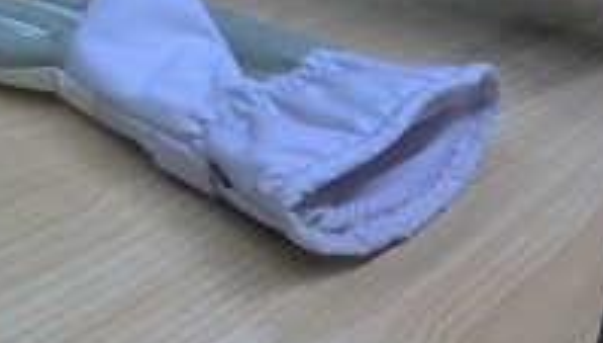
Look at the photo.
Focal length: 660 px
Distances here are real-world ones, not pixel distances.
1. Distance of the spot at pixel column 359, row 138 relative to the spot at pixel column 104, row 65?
4.0in
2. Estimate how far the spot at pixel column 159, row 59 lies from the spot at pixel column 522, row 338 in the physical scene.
6.1in
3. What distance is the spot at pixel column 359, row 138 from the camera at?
8.0in
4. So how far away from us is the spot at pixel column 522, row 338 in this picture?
7.2in
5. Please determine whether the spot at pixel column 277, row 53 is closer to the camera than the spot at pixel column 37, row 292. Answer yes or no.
no
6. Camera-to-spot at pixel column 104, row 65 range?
9.5in
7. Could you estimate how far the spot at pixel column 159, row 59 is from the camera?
9.5in
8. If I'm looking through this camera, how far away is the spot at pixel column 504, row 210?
9.3in
